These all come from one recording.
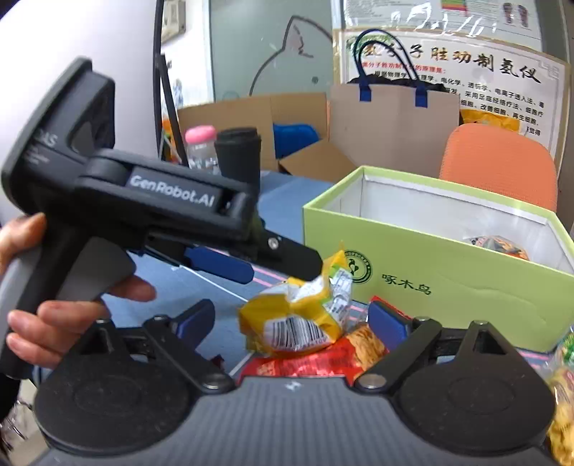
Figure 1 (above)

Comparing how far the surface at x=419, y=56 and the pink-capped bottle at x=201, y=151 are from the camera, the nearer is the pink-capped bottle at x=201, y=151.
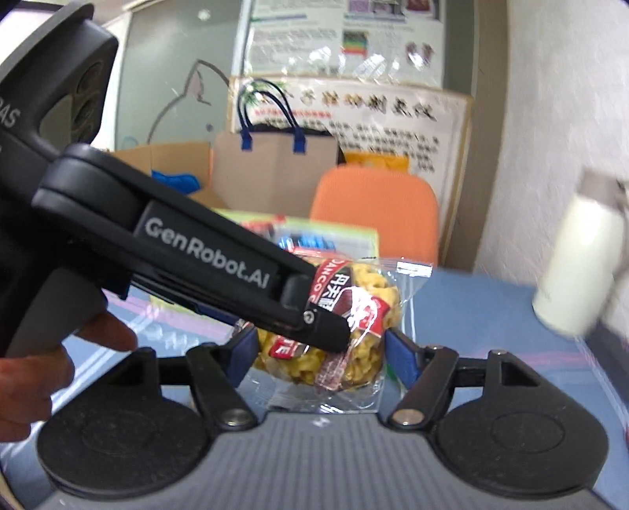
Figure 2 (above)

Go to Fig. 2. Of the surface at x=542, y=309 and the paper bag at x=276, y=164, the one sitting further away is the paper bag at x=276, y=164.
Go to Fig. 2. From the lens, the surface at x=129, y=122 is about 120.8 cm away.
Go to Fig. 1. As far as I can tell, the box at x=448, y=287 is 19.0 cm from the camera.
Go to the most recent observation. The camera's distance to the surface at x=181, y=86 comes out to 109.5 cm.
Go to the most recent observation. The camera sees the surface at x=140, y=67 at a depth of 107.5 cm.
